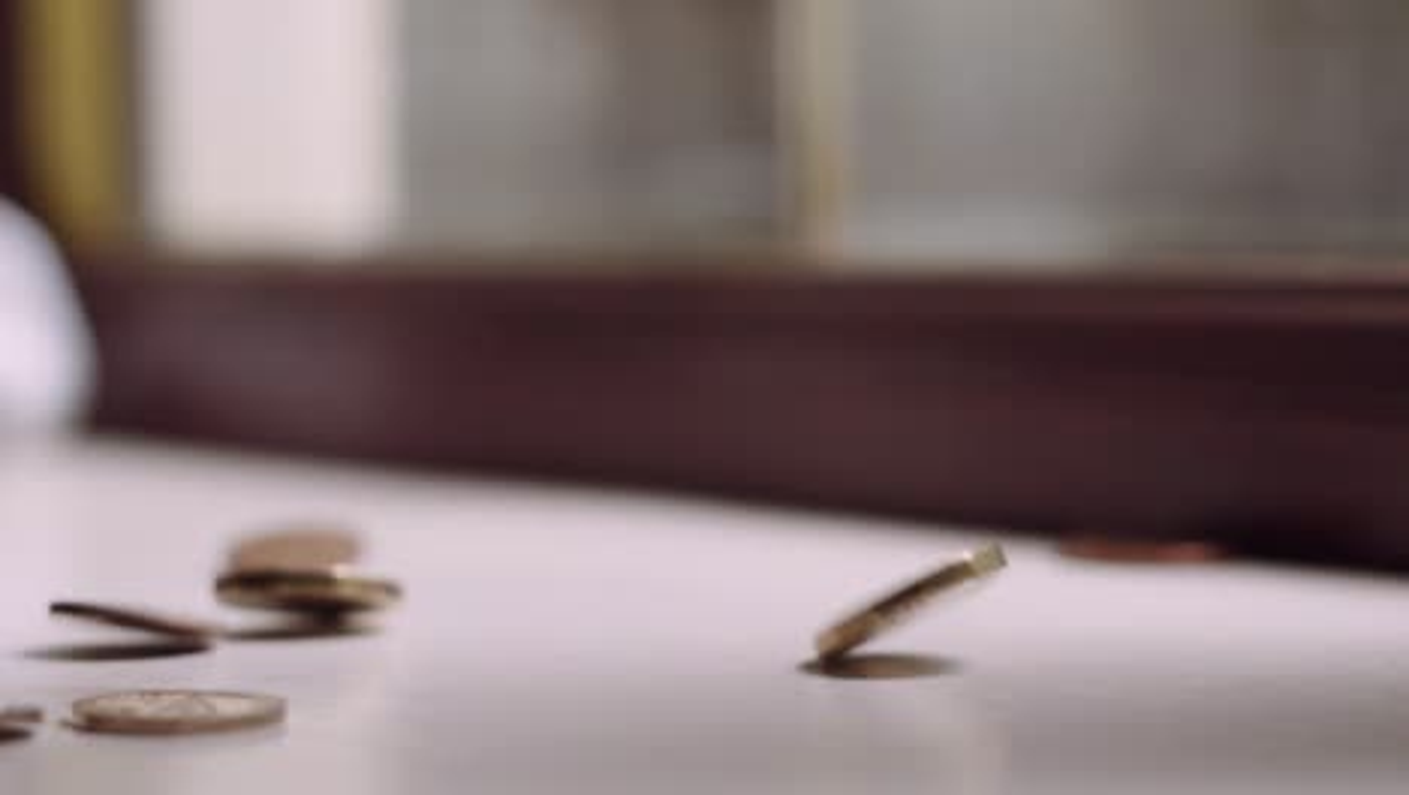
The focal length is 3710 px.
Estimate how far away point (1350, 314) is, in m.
0.537
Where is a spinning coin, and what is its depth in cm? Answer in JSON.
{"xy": [904, 603], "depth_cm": 42.0}
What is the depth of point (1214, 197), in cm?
59.2
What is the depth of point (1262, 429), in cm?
54.8
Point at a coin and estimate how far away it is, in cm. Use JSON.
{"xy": [176, 712], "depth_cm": 39.7}
